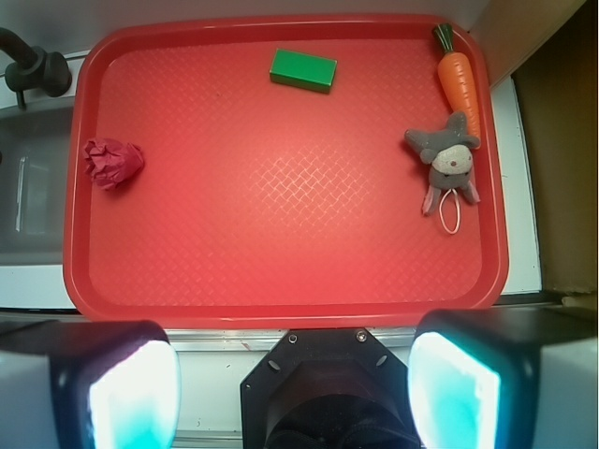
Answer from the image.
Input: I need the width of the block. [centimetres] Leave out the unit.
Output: 3.4
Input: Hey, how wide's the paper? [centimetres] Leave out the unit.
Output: 5.2
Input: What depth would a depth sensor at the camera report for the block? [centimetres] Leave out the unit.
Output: 30.1
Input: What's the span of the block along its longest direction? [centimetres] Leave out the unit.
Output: 6.3
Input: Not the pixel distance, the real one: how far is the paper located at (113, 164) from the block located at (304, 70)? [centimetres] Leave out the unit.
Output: 20.1
